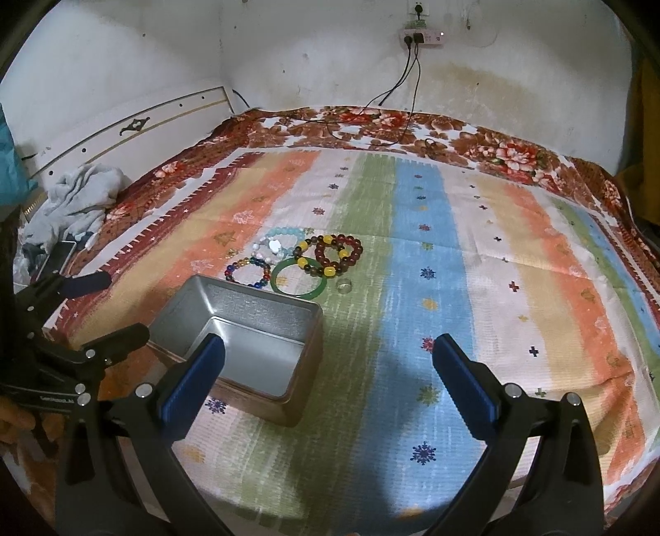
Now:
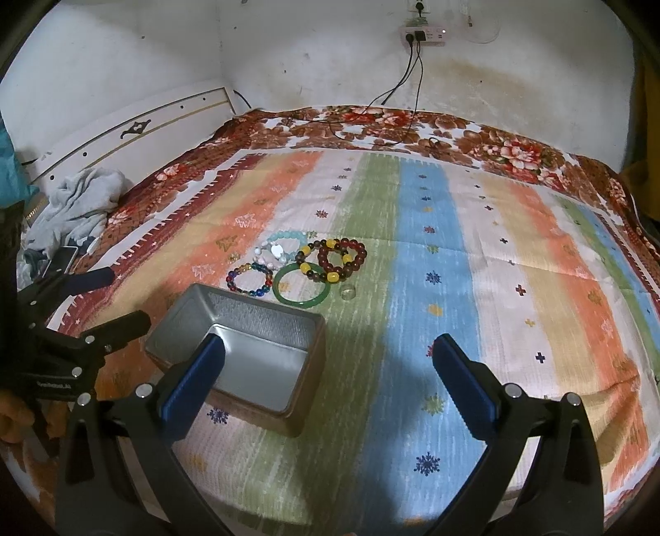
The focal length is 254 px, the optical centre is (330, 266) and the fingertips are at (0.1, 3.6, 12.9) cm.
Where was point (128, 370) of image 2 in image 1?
[126, 362]
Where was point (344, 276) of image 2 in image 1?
[341, 270]
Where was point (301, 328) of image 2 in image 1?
[299, 320]
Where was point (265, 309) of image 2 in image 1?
[263, 300]
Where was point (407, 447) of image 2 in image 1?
[403, 437]
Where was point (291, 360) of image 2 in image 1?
[288, 351]
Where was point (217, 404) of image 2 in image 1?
[215, 394]
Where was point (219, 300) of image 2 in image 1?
[218, 291]
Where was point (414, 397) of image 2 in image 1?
[410, 388]
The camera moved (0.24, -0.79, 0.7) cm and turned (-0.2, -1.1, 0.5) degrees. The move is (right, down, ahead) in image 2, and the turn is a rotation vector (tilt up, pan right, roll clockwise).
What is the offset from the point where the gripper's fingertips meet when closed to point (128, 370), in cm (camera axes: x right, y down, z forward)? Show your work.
In image 1: (126, 362)
Lens distortion: too large to triangulate
Depth ≈ 20.8 cm
Right of the camera ≈ -23.6 cm
Down from the camera ≈ 12.1 cm
From the fingertips = (right, down, depth) - fingertips = (-23.6, 12.1, 20.8) - (0.1, 3.6, 12.9) = (-23.7, 8.5, 7.9) cm
Is that point where the fingertips would close? no
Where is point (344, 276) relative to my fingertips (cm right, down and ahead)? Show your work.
In image 1: (341, 270)
Lens distortion: small
Corrected for the turn = (341, 270) rotated by (0.2, 1.1, -0.5) degrees = (346, 269)
Parallax in y = 269 - 276 = -7 px, too small to triangulate
Depth ≈ 32.5 cm
Right of the camera = (x - centre x) * depth / focal length = (344 - 330) * 32.5 / 254 = 1.8 cm
Down from the camera = (y - centre y) * depth / focal length = (276 - 266) * 32.5 / 254 = 1.3 cm
From the fingertips = (right, down, depth) - fingertips = (1.8, 1.3, 32.5) - (0.1, 3.6, 12.9) = (1.7, -2.3, 19.6) cm
Is that point where the fingertips would close? no
